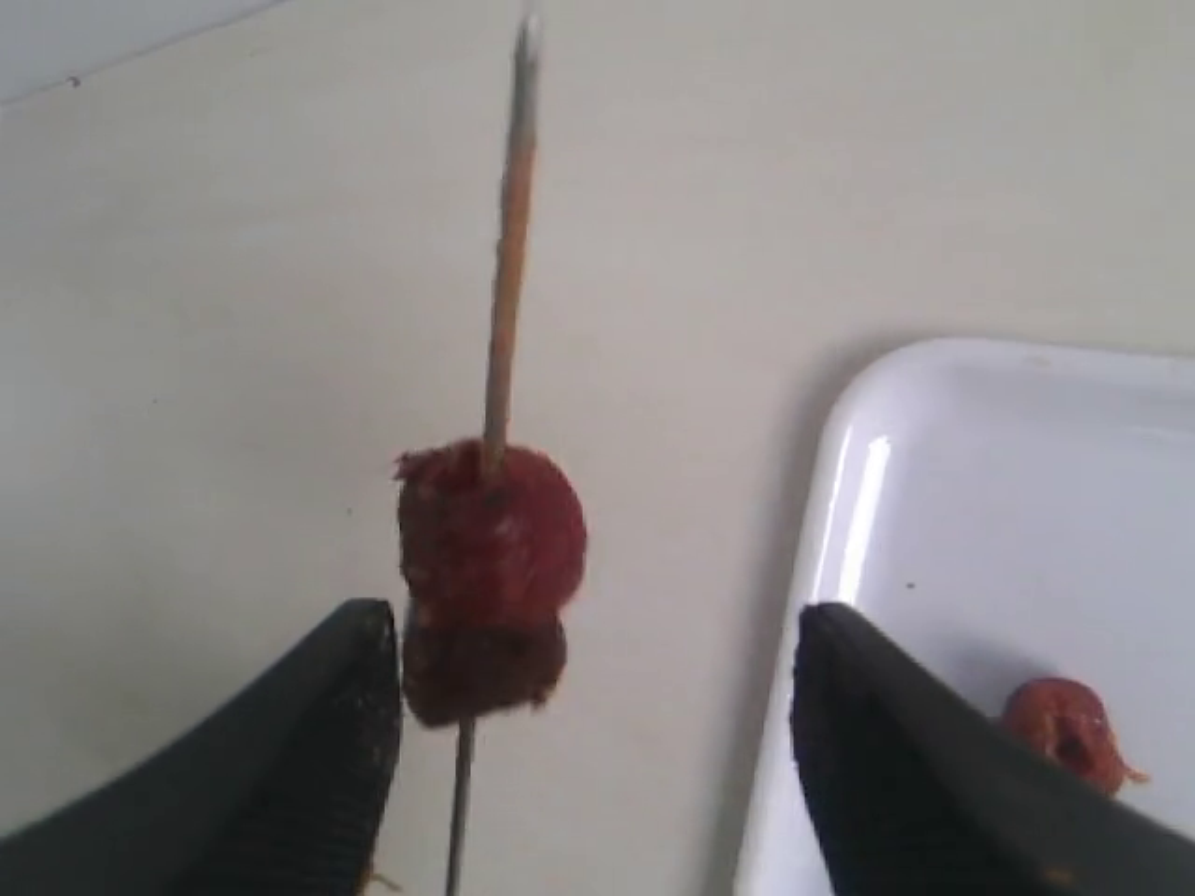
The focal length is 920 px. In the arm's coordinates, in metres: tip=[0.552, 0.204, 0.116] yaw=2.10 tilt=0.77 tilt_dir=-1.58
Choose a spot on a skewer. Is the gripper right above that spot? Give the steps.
Skewer: at (520, 139)
Spot straight below the gripper: (944, 551)
Gap right in the picture ≈ -0.162 m
Gap up in the picture ≈ 0.134 m
Picture right, in the arm's axes = (cos(yaw), sin(yaw)) = (cos(2.10), sin(2.10)) = (-0.505, 0.863)
Picture up, in the arm's axes = (-sin(yaw), cos(yaw)) = (-0.863, -0.505)
Move = gap right × picture right + gap up × picture up = -0.162 × (-0.505, 0.863) + 0.134 × (-0.863, -0.505) = (-0.034, -0.207) m
New position = tip + move = (0.552, 0.204) + (-0.034, -0.207) = (0.518, -0.003) m
Distance to move = √((-0.034)² + (-0.207)²) = 0.210 m
Lined up (within 0.02 m)? 0.210 ≥ 0.02, so no
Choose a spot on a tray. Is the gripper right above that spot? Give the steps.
Tray: at (1001, 508)
Spot straight below the gripper: (944, 551)
Gap right in the picture ≈ 0.013 m
Gap up in the picture ≈ 0.012 m
Picture right, in the arm's axes = (cos(yaw), sin(yaw)) = (cos(2.10), sin(2.10)) = (-0.505, 0.863)
Picture up, in the arm's axes = (-sin(yaw), cos(yaw)) = (-0.863, -0.505)
Move = gap right × picture right + gap up × picture up = 0.013 × (-0.505, 0.863) + 0.012 × (-0.863, -0.505) = (-0.017, 0.005) m
New position = tip + move = (0.552, 0.204) + (-0.017, 0.005) = (0.535, 0.209) m
Distance to move = √((-0.017)² + 0.005²) = 0.018 m
Lined up (within 0.02 m)? 0.018 < 0.02, so yes
